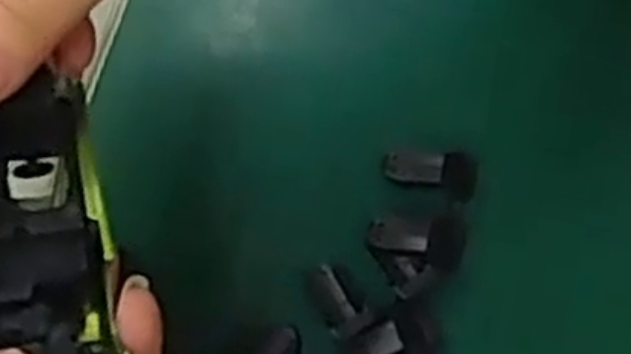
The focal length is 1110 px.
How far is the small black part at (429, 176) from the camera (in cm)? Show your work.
Edges: (383, 160), (477, 181)
True size ≈ 3.1 cm
Apparent size = √((477 − 383)² + (181 − 160)²) = 96 px
Distance from the camera = focal length × true size / apparent size = 1110 × 3.1 / 96 = 35.8 cm
